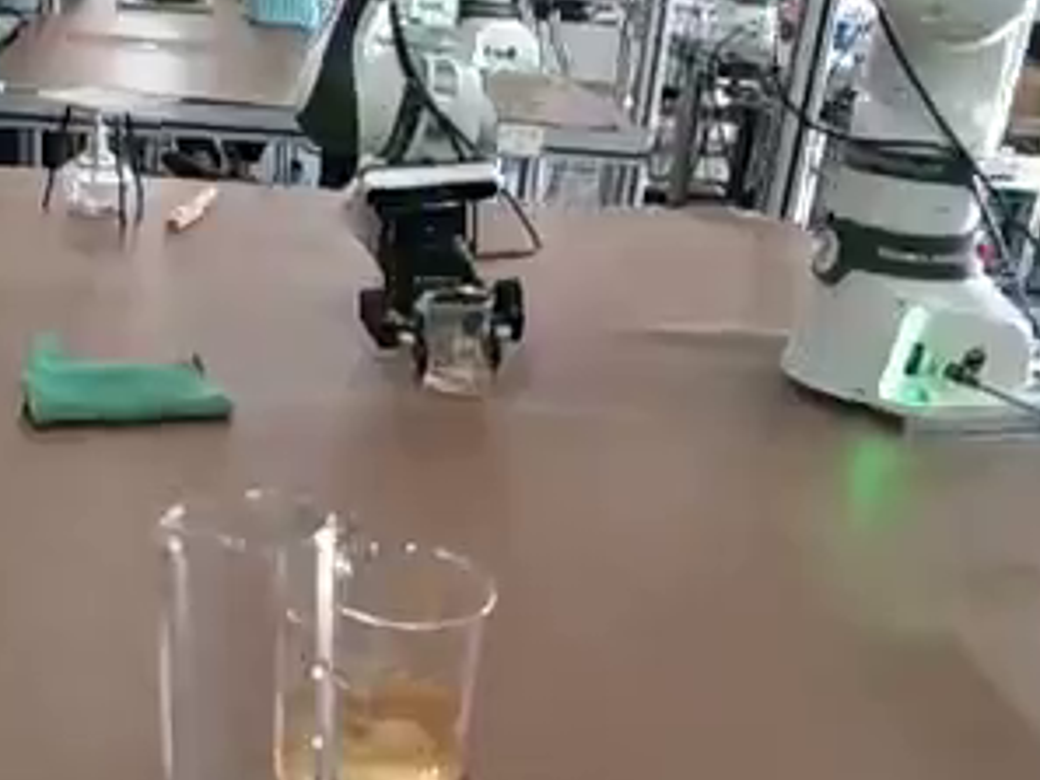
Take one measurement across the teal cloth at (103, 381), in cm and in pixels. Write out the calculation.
Physical size ≈ 13.4 cm
Edges: (26, 381), (208, 381)
Size in pixels = 208 - 26 = 182 px
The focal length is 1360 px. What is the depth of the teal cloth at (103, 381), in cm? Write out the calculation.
Distance = focal length × physical size / size in pixels = 1360 × 13.4 / 182 = 100.1 cm
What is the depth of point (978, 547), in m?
0.89
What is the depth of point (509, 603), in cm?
77.3
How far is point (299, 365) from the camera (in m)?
1.11
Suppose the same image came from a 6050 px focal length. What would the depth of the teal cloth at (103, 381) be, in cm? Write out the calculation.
Distance = focal length × physical size / size in pixels = 6050 × 13.4 / 182 = 445.4 cm
